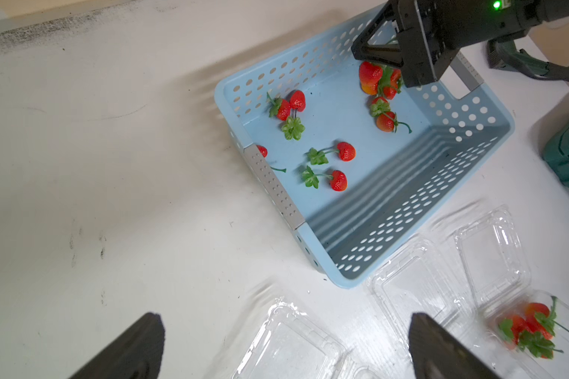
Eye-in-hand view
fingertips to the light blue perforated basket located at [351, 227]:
22.8 centimeters
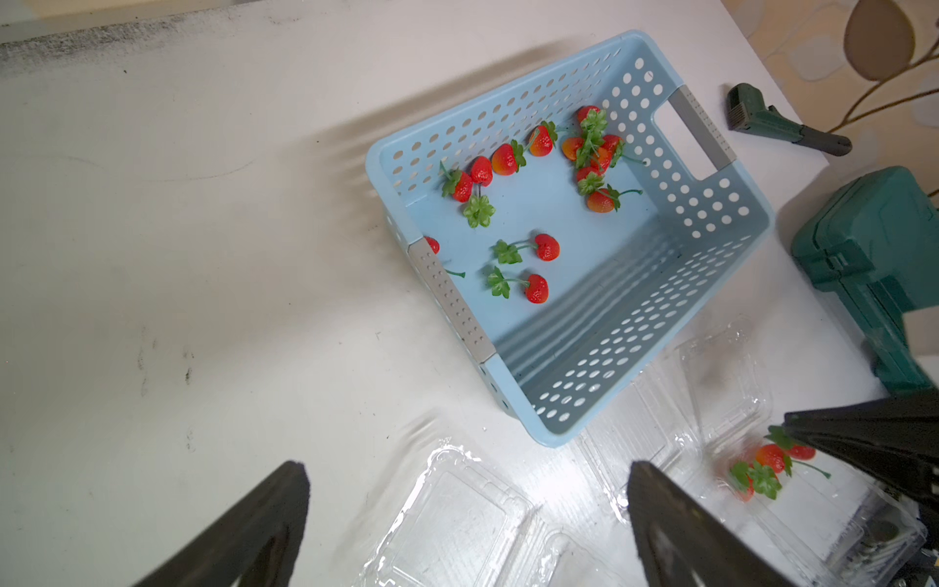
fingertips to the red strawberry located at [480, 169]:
25.4 centimeters
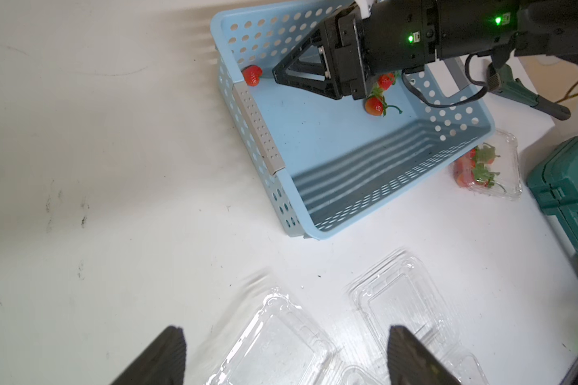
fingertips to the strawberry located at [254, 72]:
29.4 centimeters
